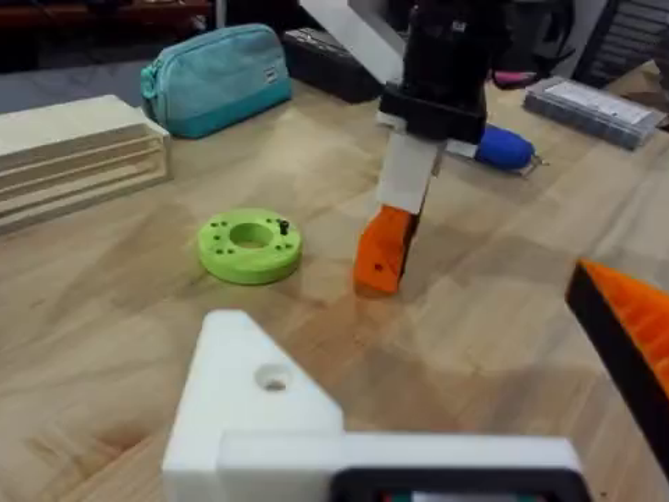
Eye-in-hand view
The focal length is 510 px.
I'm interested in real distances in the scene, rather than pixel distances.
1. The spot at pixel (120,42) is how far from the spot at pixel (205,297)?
The direct distance between the spot at pixel (205,297) and the spot at pixel (120,42) works out to 53.7 inches.
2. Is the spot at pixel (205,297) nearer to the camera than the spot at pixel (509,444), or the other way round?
Between the spot at pixel (509,444) and the spot at pixel (205,297), the one closer to the camera is the spot at pixel (509,444).
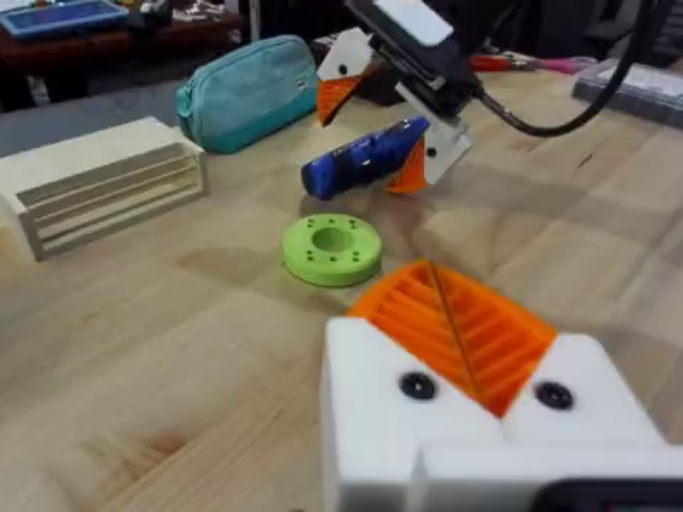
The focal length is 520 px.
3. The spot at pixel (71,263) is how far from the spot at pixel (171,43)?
The direct distance between the spot at pixel (171,43) and the spot at pixel (71,263) works out to 48.1 inches.
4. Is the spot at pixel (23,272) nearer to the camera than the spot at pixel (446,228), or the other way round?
Between the spot at pixel (446,228) and the spot at pixel (23,272), the one closer to the camera is the spot at pixel (23,272).
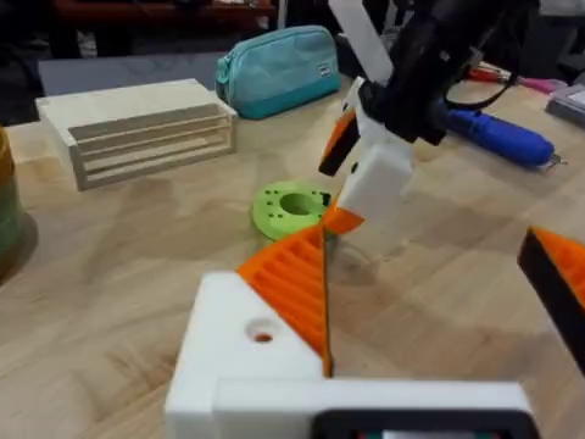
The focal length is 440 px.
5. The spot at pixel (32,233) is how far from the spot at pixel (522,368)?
The direct distance between the spot at pixel (522,368) and the spot at pixel (32,233) works out to 16.9 inches.
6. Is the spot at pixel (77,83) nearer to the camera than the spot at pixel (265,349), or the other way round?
Between the spot at pixel (265,349) and the spot at pixel (77,83), the one closer to the camera is the spot at pixel (265,349).
